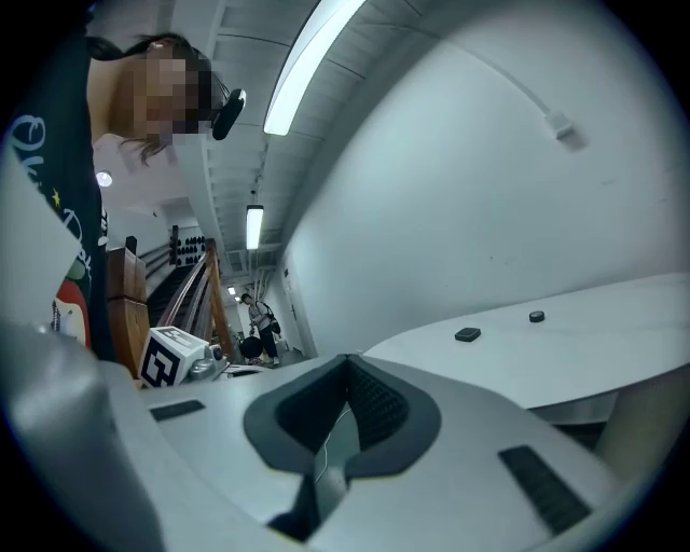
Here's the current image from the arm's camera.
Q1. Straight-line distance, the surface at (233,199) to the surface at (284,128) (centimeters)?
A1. Approximately 152.3 cm.

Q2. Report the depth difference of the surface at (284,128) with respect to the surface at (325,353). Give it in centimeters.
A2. Roughly -135.1 cm.

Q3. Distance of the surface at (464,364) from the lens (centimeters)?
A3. That's 32.8 cm.

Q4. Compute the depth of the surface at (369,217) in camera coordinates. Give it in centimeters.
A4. Depth: 117.4 cm.

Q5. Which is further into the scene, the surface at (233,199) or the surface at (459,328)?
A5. The surface at (233,199) sits farther back.

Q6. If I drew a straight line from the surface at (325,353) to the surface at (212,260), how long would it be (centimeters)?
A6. approx 224.9 cm

